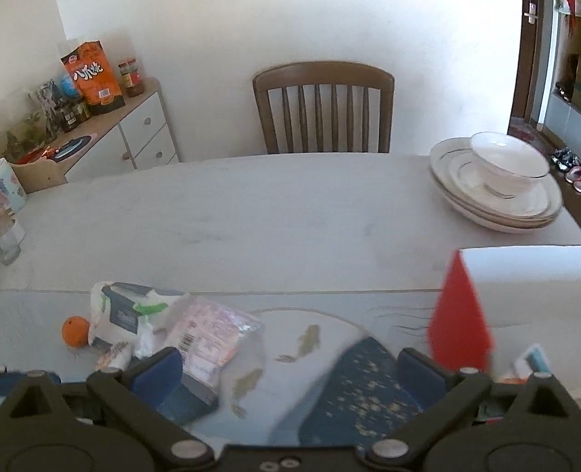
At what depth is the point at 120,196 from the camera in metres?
0.555

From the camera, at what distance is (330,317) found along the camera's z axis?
32.2 cm

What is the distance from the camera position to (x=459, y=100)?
1.030 m

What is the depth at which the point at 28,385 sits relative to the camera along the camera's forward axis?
62mm

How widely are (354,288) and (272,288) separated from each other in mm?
86

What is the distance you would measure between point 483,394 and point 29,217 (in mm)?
794

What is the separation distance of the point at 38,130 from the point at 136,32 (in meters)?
0.479

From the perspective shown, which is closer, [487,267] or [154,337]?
[487,267]

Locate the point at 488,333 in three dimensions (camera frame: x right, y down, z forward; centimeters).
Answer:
(11.8, 5.5, 17.1)

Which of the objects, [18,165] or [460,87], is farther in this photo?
[460,87]

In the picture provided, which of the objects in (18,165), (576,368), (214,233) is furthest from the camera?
(18,165)

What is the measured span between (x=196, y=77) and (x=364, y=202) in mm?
918

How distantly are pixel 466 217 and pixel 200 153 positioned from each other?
1.091m

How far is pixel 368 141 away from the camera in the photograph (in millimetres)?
1098

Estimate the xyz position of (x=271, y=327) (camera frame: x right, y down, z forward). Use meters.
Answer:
(-0.018, 0.088, 0.320)

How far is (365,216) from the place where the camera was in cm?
43.0

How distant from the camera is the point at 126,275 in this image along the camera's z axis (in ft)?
1.312

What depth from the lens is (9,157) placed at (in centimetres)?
67.9

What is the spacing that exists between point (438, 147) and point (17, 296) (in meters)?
0.676

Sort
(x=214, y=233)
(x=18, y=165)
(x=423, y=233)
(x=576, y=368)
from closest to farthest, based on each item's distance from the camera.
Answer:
(x=576, y=368)
(x=423, y=233)
(x=214, y=233)
(x=18, y=165)

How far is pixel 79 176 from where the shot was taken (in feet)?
2.330

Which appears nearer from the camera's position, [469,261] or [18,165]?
[469,261]

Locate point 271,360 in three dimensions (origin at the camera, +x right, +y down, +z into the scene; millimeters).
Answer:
(-18, 112, 293)
